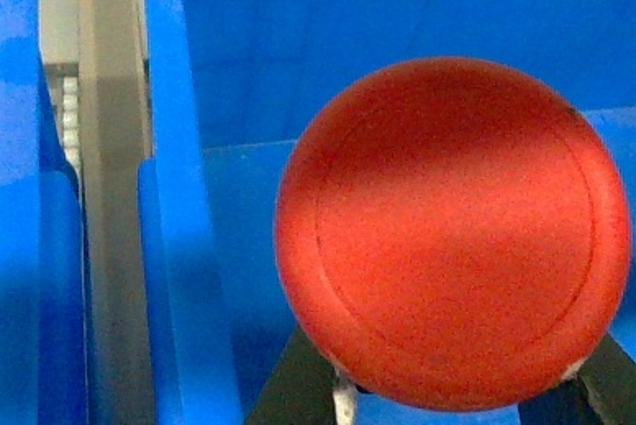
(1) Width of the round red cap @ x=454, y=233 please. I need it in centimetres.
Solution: Roughly 3.6 cm
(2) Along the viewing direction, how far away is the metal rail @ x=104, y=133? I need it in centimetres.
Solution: Roughly 40.3 cm
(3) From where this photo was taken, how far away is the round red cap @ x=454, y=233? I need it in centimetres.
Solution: Roughly 6.6 cm
